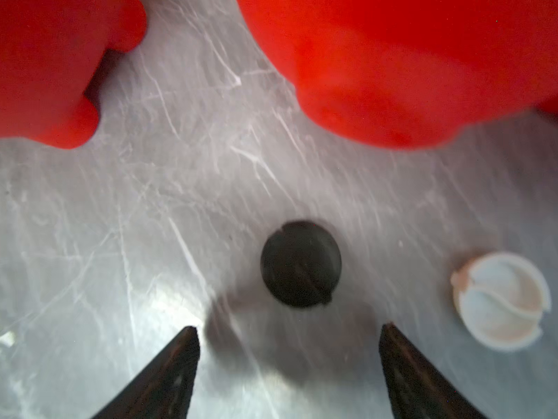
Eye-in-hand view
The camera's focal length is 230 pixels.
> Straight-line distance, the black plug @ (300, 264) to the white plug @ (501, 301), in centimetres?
Roughly 8.3cm.
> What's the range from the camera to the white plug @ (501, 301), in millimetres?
The depth is 92mm.
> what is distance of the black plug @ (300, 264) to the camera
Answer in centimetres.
About 9.8cm from the camera.
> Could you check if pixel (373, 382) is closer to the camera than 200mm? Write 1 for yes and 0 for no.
1
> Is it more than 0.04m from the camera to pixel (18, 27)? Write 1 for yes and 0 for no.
1
